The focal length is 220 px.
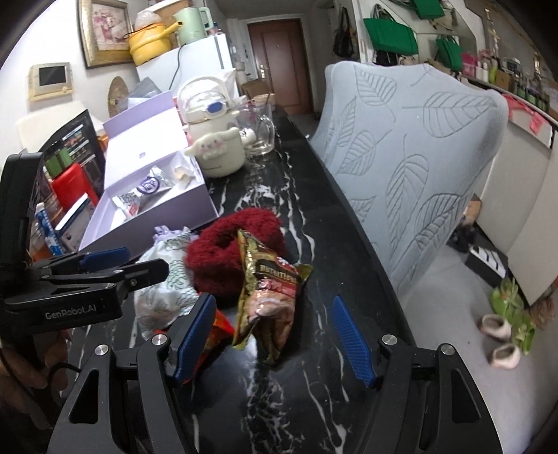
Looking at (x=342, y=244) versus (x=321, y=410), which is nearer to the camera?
(x=321, y=410)

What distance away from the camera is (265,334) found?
0.143 meters

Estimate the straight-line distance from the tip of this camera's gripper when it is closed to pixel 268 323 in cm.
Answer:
2.6

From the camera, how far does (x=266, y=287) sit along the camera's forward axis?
139 millimetres

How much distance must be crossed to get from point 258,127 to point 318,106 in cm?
365.5

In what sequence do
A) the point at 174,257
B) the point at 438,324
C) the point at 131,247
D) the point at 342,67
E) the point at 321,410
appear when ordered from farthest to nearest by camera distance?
1. the point at 438,324
2. the point at 342,67
3. the point at 131,247
4. the point at 174,257
5. the point at 321,410

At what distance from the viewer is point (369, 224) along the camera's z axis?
1.223 feet

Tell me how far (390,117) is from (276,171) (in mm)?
244

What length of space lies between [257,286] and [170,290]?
0.265 feet

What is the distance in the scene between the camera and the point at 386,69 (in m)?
0.309

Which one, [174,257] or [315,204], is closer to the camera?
[174,257]

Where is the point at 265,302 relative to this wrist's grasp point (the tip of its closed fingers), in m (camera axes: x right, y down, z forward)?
(-0.007, 0.004, 0.004)

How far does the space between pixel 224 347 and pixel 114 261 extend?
141 mm

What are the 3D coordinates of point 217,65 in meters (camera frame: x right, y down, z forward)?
(-0.288, -0.873, 0.794)

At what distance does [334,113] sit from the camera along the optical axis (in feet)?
1.510

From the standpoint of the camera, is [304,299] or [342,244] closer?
[304,299]

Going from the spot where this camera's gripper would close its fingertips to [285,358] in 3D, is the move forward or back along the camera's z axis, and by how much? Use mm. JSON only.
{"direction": "forward", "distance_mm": 24}

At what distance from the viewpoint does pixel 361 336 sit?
0.080 meters

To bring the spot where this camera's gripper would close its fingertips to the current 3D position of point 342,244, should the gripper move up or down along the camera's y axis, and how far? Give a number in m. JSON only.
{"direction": "up", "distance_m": 0.030}

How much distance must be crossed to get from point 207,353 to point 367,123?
46.5 centimetres

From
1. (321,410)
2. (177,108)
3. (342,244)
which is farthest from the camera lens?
(177,108)

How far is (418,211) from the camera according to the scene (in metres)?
0.265

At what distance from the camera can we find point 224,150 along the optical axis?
0.331 m

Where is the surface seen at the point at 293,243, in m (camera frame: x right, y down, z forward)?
(0.021, 0.005, 0.242)

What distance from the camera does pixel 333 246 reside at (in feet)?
0.753

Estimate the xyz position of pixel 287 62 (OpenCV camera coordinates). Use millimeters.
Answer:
(218, -3034, 2795)

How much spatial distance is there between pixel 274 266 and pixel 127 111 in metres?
0.618
